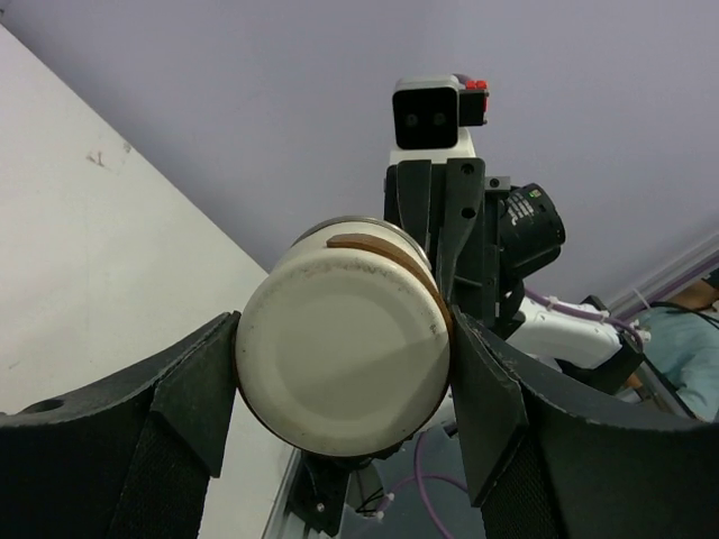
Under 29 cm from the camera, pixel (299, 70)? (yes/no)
No
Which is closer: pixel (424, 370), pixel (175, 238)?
That's pixel (424, 370).
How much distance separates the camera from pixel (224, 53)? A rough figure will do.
It's roughly 67 cm from the lens.
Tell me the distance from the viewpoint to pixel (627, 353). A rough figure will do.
Somewhere near 50 cm.
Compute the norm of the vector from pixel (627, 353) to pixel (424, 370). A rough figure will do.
About 46 cm.
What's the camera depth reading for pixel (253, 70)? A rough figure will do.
Around 67 cm.
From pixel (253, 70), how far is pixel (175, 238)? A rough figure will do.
Straight line: 29 cm.
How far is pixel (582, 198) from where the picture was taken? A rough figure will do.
Roughly 68 cm.
